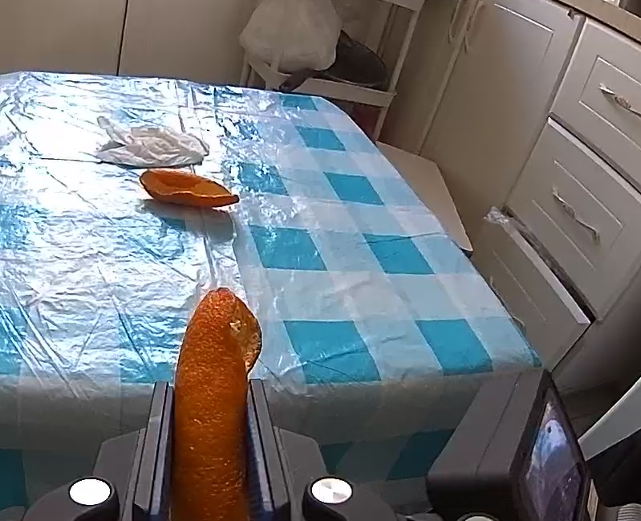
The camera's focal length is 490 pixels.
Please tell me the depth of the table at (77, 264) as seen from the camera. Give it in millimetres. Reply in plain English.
About 310 millimetres.
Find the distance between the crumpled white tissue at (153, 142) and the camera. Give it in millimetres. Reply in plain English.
About 464 millimetres.
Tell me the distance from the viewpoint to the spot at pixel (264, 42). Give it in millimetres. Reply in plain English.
I'd say 1103 millimetres.
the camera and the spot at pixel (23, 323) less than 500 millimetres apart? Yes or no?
Yes
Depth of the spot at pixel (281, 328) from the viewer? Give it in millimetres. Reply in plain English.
Close to 333 millimetres.
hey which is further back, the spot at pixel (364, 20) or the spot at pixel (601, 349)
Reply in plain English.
The spot at pixel (364, 20).
